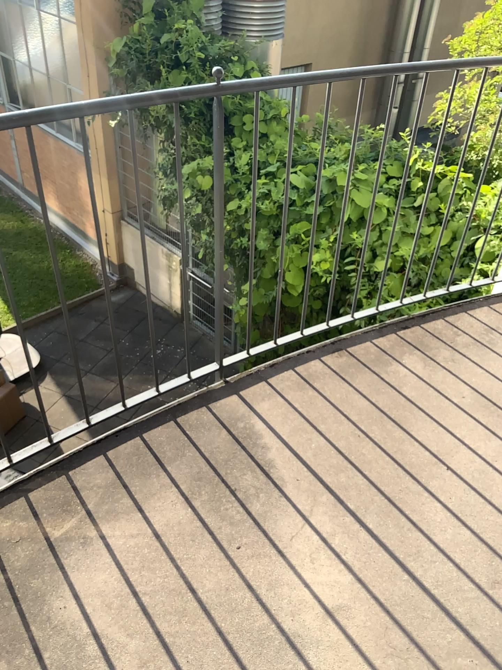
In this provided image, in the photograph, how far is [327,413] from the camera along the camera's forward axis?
198cm

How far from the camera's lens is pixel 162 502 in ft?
5.40

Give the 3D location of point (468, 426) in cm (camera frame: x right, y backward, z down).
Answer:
(75, -195, 33)

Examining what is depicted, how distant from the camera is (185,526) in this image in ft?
5.22

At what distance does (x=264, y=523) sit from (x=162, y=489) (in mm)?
323

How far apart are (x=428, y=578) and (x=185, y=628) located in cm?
66

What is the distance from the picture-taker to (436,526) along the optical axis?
64.5 inches

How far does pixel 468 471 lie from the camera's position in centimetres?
180

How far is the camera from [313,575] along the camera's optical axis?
1496 mm

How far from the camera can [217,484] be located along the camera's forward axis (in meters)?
1.71

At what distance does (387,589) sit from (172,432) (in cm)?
81

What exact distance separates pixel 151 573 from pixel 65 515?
0.32m

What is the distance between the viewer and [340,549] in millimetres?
1562

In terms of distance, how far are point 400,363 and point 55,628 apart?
4.85ft

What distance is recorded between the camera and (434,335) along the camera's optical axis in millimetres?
2342

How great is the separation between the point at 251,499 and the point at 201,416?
0.38m

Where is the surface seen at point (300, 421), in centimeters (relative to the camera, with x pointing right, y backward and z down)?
(17, -194, 31)

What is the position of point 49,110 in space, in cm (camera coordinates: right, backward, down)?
(-44, -123, -49)
